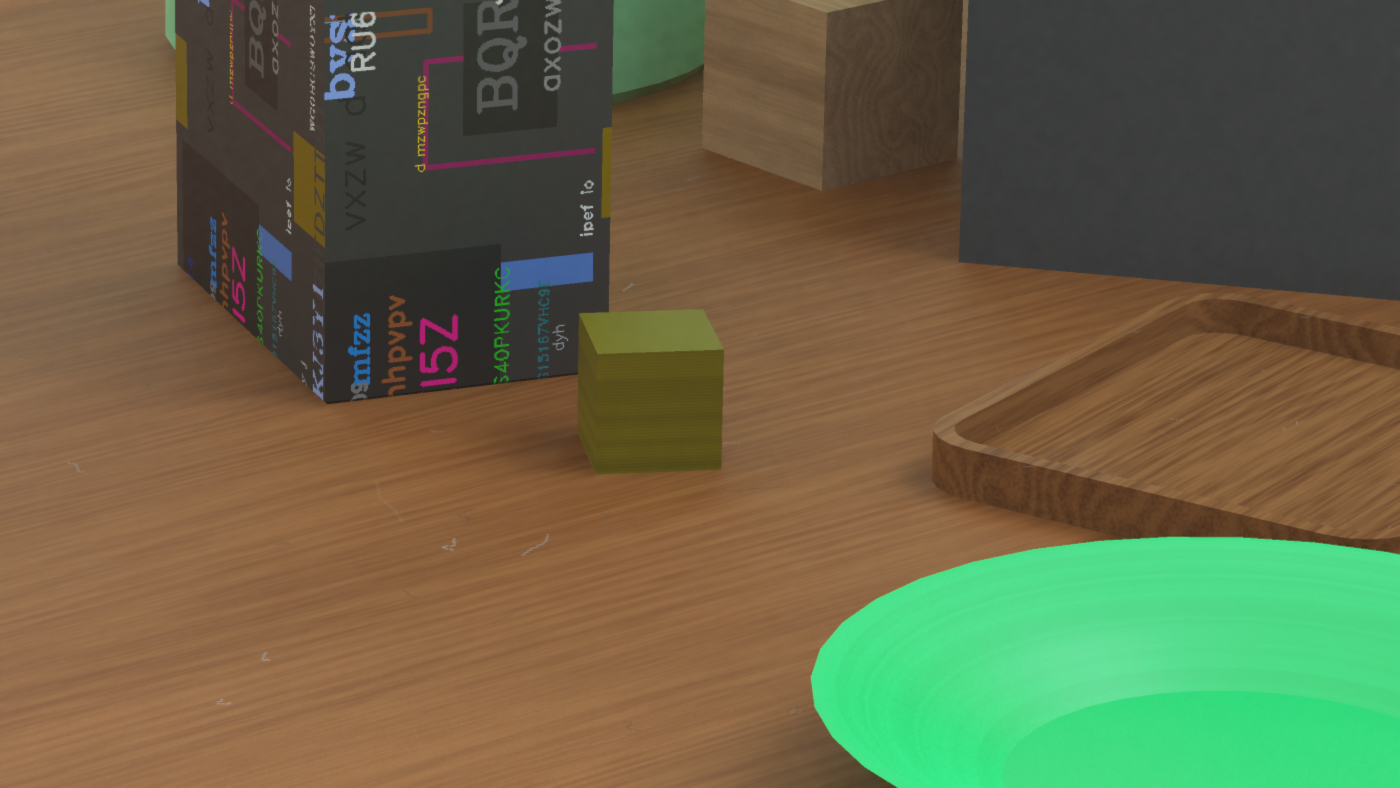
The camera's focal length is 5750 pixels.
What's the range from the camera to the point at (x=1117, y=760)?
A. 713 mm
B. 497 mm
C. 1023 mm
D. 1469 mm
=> C.
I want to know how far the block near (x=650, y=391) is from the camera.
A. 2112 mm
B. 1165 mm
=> B.
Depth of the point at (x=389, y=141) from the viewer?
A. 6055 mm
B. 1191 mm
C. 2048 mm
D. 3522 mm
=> B.
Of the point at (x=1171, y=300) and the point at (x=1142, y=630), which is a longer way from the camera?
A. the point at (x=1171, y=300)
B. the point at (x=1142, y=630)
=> A.
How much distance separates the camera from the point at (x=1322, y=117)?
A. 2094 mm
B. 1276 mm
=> B.
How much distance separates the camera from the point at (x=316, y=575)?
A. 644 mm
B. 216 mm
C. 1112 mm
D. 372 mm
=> C.
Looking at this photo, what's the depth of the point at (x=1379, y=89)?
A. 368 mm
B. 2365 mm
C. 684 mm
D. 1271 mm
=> D.
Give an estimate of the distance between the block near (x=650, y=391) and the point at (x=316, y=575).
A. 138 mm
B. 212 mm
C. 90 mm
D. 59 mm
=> C.
